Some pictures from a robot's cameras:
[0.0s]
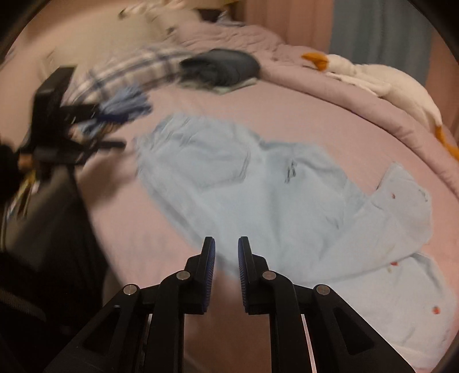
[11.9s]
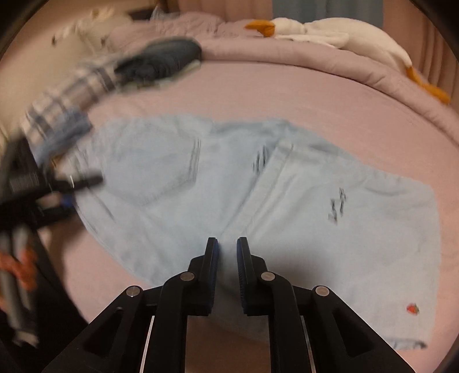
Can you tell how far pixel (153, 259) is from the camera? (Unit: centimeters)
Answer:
From the viewpoint of this photo, pixel (153, 259) is 14.3 centimetres away.
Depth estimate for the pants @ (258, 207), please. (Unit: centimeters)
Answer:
The camera is separated from the pants @ (258, 207) by 14.8 centimetres.
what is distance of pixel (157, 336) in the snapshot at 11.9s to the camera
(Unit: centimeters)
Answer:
The depth of pixel (157, 336) in the snapshot at 11.9s is 4.0 centimetres.
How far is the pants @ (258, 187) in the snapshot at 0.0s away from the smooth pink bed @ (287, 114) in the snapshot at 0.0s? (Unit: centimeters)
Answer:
Going straight from the pants @ (258, 187) in the snapshot at 0.0s to the smooth pink bed @ (287, 114) in the snapshot at 0.0s covers 24.9 centimetres.
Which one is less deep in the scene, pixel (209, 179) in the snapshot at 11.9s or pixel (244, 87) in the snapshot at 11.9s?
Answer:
Pixel (209, 179) in the snapshot at 11.9s and pixel (244, 87) in the snapshot at 11.9s differ in depth, and the closer of them is pixel (209, 179) in the snapshot at 11.9s.
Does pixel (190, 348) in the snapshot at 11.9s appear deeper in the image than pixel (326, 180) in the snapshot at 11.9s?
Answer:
no
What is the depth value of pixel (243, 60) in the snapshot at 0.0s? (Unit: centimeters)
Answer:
Looking through the camera, pixel (243, 60) in the snapshot at 0.0s is about 44.5 centimetres away.
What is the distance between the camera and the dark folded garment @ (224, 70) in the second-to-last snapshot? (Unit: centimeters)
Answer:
The dark folded garment @ (224, 70) in the second-to-last snapshot sits 41.8 centimetres from the camera.
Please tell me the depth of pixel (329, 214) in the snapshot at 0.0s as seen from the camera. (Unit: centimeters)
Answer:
Judging by eye, pixel (329, 214) in the snapshot at 0.0s is 20.1 centimetres from the camera.
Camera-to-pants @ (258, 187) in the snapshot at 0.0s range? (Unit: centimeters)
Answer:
The camera's distance to the pants @ (258, 187) in the snapshot at 0.0s comes out to 23.4 centimetres.
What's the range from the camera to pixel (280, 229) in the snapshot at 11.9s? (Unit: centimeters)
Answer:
The picture puts pixel (280, 229) in the snapshot at 11.9s at a depth of 13.6 centimetres.
